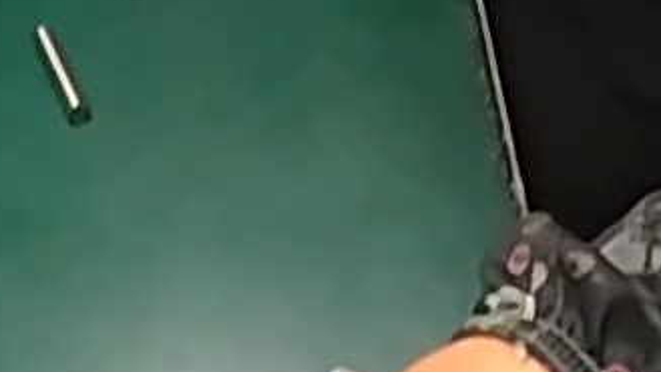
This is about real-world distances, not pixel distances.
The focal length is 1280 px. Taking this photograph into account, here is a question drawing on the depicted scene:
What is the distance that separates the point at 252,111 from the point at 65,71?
0.223 feet

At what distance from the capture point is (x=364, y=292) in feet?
1.273

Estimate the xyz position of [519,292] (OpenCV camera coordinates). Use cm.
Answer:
(4.2, 2.4, 28.3)

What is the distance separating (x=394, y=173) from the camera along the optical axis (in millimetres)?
428

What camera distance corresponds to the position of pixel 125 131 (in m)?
0.447

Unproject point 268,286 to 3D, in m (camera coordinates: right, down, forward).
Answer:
(-0.019, 0.031, 0.396)

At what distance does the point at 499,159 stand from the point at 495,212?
2.4cm

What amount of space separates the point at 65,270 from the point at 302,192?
8.0cm

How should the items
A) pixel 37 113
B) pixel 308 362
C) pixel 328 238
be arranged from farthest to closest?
pixel 37 113
pixel 328 238
pixel 308 362

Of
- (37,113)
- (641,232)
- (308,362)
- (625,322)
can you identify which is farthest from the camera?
(37,113)

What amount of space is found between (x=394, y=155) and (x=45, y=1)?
0.506 ft

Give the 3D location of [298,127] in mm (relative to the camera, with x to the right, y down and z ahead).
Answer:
(-11, -21, 450)

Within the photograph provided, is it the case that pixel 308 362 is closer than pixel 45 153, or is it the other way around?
pixel 308 362

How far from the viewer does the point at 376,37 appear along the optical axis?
1.580ft

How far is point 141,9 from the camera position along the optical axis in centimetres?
49.2

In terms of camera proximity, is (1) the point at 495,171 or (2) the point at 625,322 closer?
(2) the point at 625,322

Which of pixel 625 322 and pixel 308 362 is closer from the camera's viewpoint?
pixel 625 322

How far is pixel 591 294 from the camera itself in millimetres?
266

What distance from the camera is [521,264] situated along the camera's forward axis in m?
0.288

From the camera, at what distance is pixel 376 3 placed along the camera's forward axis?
0.494 m

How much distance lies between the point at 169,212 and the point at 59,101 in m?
0.068

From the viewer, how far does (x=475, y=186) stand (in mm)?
417

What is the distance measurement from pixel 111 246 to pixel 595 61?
14.22 inches
